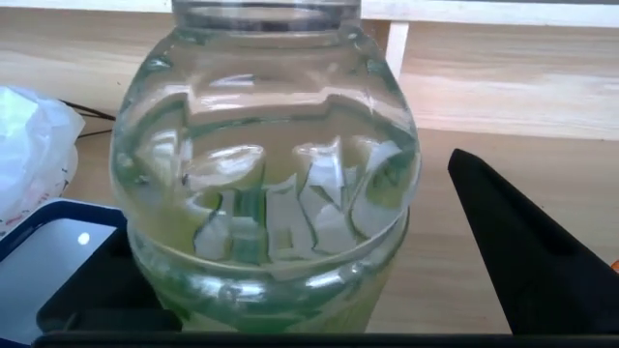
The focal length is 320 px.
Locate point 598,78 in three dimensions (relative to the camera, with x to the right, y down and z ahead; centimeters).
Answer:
(36.4, -12.0, 39.0)

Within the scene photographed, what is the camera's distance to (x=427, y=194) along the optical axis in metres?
0.333

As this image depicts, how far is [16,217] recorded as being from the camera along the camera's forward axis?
25.3cm

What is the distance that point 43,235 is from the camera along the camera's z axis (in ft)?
0.634

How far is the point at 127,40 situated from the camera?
0.444 meters

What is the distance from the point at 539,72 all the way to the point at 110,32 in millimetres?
573

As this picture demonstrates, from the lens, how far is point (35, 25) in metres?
0.445

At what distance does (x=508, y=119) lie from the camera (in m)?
0.434

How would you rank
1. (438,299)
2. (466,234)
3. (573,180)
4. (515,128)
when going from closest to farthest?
(438,299), (466,234), (573,180), (515,128)

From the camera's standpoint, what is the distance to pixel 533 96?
0.413 metres

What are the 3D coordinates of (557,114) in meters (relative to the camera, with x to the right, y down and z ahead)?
(0.339, -0.082, 0.422)

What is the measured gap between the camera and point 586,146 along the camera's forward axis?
1.374 feet

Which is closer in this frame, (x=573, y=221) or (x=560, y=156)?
(x=573, y=221)

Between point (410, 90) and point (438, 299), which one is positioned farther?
point (410, 90)

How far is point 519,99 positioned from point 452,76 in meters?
0.097

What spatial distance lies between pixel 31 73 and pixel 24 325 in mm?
500

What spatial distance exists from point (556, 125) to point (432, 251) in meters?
0.316

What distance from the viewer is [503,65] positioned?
39.6 centimetres

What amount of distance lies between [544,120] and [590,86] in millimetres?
60

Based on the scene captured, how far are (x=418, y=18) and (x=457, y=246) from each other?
0.708 feet

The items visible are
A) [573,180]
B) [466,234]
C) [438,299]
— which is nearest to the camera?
[438,299]

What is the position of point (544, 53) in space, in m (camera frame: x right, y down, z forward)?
(0.291, -0.149, 0.382)

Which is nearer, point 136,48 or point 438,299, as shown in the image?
point 438,299
